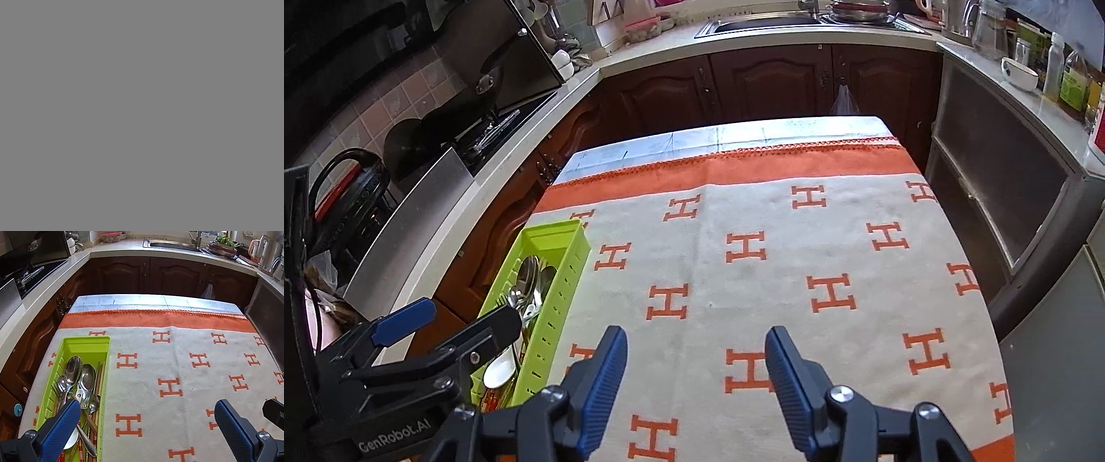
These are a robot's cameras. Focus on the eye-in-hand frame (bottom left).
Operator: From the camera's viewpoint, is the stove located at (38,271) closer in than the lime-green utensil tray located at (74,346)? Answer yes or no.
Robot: No
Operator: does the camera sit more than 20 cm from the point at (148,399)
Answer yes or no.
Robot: Yes
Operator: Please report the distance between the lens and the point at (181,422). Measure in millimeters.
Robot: 262
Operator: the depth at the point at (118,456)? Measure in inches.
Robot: 8.5
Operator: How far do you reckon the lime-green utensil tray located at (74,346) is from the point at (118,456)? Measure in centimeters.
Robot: 26.3
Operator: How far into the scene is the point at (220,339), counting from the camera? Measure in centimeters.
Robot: 42.8
